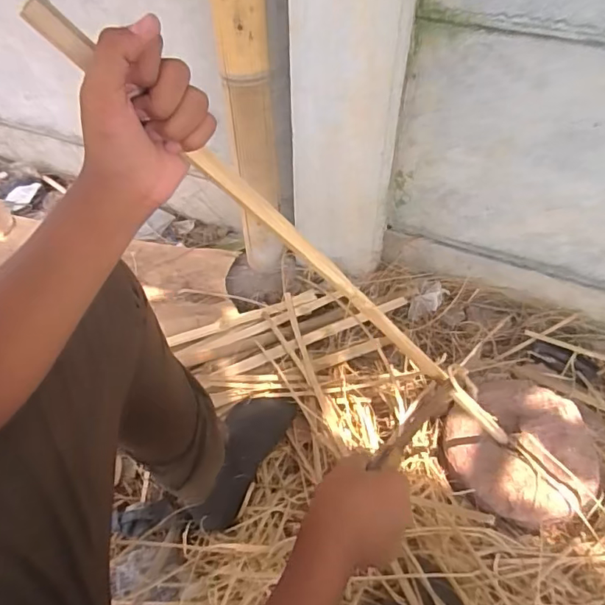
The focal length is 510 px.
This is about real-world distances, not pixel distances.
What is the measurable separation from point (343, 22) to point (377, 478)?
24.52 inches

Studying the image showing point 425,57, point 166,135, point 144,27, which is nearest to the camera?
point 144,27

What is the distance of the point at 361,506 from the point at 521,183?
641mm

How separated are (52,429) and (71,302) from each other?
11.3 centimetres

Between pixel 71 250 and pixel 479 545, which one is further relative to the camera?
pixel 479 545

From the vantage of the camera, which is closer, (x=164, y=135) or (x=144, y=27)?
(x=144, y=27)

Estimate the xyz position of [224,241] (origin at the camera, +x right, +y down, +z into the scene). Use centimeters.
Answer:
(-18.9, -15.1, 123.1)

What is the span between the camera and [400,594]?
63.3 centimetres

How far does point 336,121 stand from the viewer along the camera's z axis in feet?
2.804

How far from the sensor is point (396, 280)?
105.3cm

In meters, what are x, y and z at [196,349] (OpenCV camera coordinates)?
(-0.201, 0.089, 0.966)

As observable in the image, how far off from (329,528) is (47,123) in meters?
1.268

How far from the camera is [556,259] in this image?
92.2 cm

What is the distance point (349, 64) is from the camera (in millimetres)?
770

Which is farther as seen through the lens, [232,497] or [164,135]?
[232,497]

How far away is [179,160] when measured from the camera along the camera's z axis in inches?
14.90

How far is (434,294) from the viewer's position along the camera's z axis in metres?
1.062

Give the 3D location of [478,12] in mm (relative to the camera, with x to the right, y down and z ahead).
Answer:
(247, -408, 702)

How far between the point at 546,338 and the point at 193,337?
0.675 metres

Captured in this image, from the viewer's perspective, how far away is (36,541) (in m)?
0.392

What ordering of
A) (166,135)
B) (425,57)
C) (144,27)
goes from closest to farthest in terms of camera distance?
(144,27) < (166,135) < (425,57)

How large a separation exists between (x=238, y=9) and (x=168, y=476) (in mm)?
674

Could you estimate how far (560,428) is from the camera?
0.752 metres
